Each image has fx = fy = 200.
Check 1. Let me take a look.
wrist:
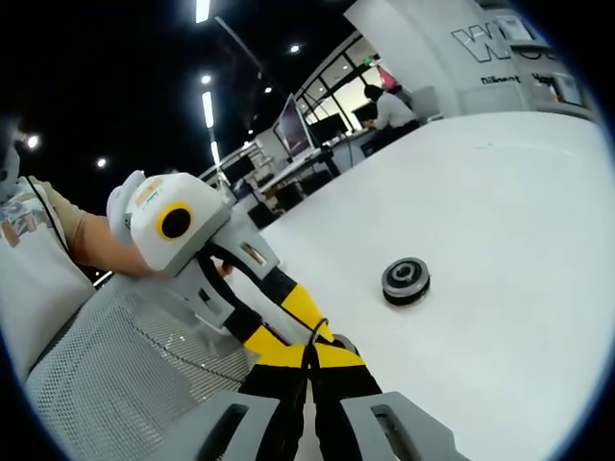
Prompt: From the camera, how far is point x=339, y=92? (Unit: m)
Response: 3.13 m.

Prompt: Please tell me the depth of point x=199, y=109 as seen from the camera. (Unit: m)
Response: 2.42 m.

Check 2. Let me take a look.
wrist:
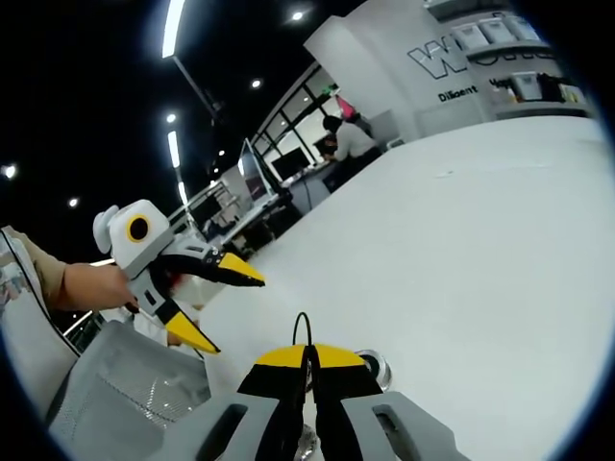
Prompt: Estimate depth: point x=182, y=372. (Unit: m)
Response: 0.23 m.

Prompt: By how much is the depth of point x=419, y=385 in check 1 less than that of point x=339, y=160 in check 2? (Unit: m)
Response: 1.92 m.

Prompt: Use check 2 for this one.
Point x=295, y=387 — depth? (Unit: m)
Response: 0.06 m.

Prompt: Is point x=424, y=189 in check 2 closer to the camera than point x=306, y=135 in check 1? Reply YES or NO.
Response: YES.

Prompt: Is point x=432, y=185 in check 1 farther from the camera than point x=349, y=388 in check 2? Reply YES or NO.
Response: YES.

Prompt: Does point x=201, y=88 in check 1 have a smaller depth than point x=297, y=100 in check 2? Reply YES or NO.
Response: YES.

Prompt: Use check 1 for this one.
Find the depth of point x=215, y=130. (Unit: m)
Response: 3.40 m.

